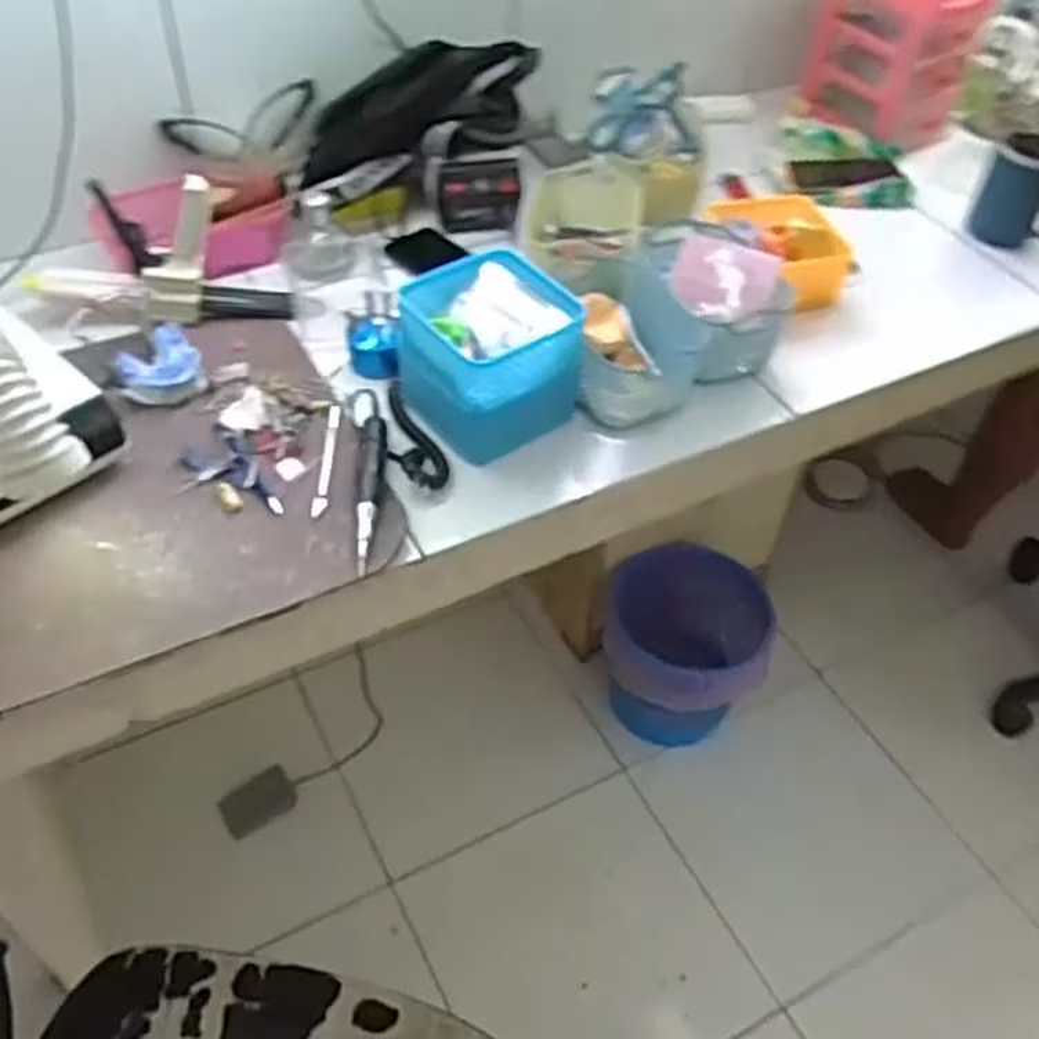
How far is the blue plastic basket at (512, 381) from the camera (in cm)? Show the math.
Opposite edges: (487, 250), (487, 463)
Actual span across the line of sight ≈ 19.7 cm
Span in pixels = 463 - 250 = 213 px
Focal length ≈ 980 px
Distance = focal length · actual span / span in pixels = 980 · 19.7 / 213 = 90.6 cm
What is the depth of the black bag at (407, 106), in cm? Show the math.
Opposite edges: (311, 133), (541, 56)
Actual span across the line of sight ≈ 27.4 cm
Span in pixels = √((541 - 311)² + (133 - 56)²) = 243 px
Distance = focal length · actual span / span in pixels = 980 · 27.4 / 243 = 110.5 cm
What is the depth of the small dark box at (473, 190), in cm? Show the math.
Opposite edges: (436, 193), (521, 193)
Actual span across the line of sight ≈ 9.9 cm
Span in pixels = 521 - 436 = 85 px
Distance = focal length · actual span / span in pixels = 980 · 9.9 / 85 = 114.1 cm
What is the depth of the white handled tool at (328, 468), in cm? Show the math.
Opposite edges: (337, 404), (316, 519)
Actual span across the line of sight ≈ 10.5 cm
Span in pixels = √((337 - 316)² + (519 - 404)²) = 117 px
Distance = focal length · actual span / span in pixels = 980 · 10.5 / 117 = 87.9 cm
